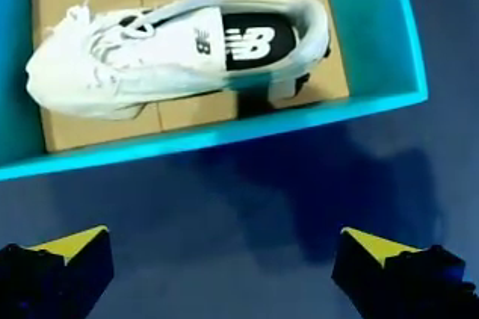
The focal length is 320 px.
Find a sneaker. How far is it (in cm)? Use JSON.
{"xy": [105, 64], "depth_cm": 24.9}
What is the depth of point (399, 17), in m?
0.211
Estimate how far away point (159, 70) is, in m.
0.230
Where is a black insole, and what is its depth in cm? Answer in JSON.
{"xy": [259, 40], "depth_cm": 28.9}
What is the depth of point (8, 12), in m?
0.278
